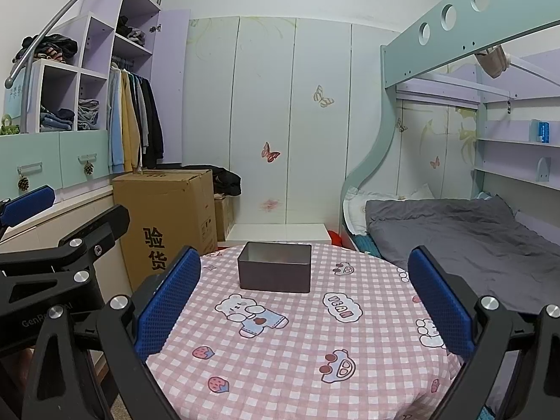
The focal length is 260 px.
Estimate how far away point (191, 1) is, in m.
1.524
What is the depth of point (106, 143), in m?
1.063
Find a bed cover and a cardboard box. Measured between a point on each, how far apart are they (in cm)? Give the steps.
Bed cover: pixel (475, 238), depth ≈ 110.4 cm
Cardboard box: pixel (223, 202), depth ≈ 145.6 cm
Offset in the image plane ≈ 134.8 cm
Depth offset = 145.6 - 110.4 = 35.2 cm
Distance = √(offset in the image plane² + depth offset²) = √(134.8² + 35.2²) = 139.3 cm
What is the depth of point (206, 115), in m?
1.655
